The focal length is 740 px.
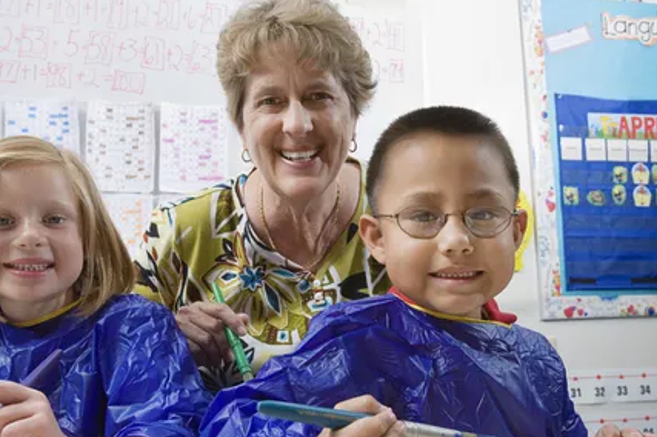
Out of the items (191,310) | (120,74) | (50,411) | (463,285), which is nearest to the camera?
(50,411)

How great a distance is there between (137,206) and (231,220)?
2.86ft

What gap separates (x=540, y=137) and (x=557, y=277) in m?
0.48

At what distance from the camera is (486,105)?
2537 mm

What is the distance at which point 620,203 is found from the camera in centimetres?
260

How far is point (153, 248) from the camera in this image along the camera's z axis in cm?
137

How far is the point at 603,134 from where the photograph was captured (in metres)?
2.60

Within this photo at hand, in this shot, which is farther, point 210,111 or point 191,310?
point 210,111

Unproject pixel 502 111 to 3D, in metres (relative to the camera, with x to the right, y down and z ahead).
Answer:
(0.59, -0.36, 2.55)

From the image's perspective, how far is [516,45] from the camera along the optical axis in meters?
2.58

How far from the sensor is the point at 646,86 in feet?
8.74

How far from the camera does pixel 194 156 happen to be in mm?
2214

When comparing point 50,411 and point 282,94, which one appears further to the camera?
point 282,94

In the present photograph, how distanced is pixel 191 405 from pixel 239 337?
334 mm

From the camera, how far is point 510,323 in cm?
100

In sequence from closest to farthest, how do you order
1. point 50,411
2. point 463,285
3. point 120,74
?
point 50,411
point 463,285
point 120,74

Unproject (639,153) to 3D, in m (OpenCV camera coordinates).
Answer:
(1.09, -0.23, 2.63)

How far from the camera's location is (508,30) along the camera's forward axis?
2.58 metres

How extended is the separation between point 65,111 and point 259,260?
110cm

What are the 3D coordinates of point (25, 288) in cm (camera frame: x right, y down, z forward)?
(-40, 9, 96)

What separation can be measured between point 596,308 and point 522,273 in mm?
287

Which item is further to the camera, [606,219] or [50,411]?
[606,219]

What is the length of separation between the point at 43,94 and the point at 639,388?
2.17 meters
